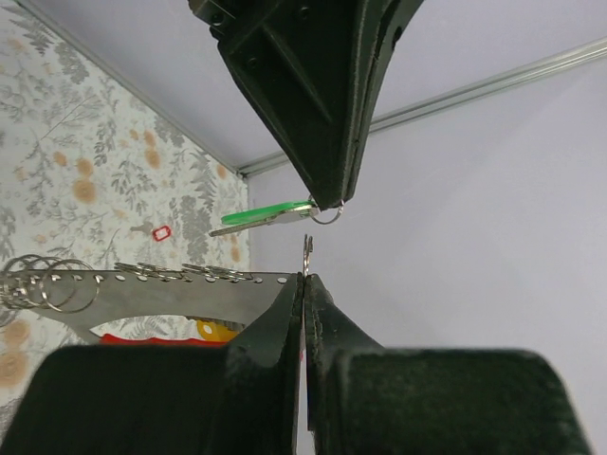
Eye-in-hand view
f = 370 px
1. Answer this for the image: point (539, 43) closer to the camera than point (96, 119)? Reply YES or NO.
NO
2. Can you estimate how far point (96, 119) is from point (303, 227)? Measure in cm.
51.9
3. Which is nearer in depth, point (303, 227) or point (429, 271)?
point (429, 271)
